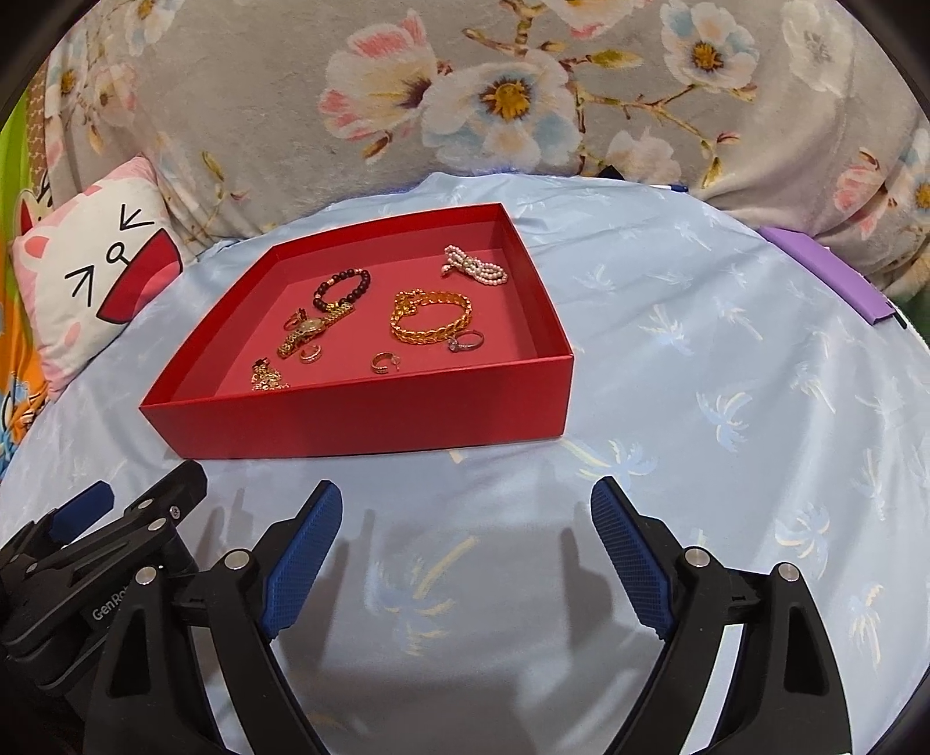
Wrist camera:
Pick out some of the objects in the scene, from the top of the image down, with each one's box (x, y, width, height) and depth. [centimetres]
1. red box: [140, 204, 433, 255]; 22.6 cm
2. white pearl bracelet: [441, 245, 66, 41]; 29.0 cm
3. gold bracelet: [390, 289, 82, 56]; 27.4 cm
4. gold watch: [277, 303, 77, 56]; 25.7 cm

